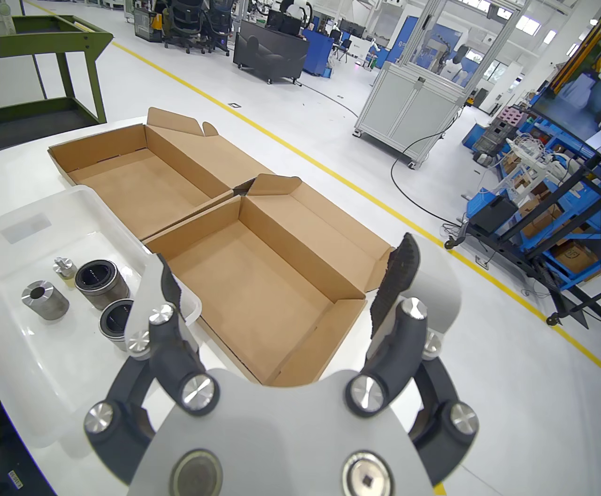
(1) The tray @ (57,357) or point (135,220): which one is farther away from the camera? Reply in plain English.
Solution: Point (135,220) is further away.
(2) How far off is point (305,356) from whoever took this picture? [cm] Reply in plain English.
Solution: Its depth is about 34 cm.
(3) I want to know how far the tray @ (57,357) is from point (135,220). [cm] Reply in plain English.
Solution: Just about 26 cm.
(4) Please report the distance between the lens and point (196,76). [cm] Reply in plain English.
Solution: 272 cm.
